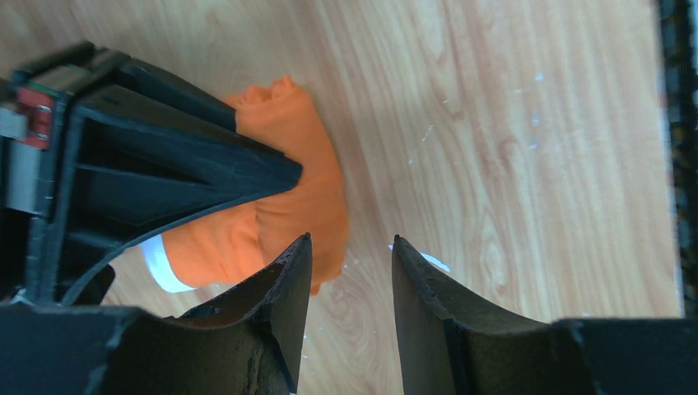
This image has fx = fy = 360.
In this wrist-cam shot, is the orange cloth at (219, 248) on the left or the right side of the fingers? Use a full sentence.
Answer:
In this image, the orange cloth sits on the gripper's left.
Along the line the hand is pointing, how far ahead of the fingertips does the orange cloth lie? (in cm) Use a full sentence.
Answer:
The orange cloth lies ahead of the gripper tips, along the gripper axis, by 2.0 cm.
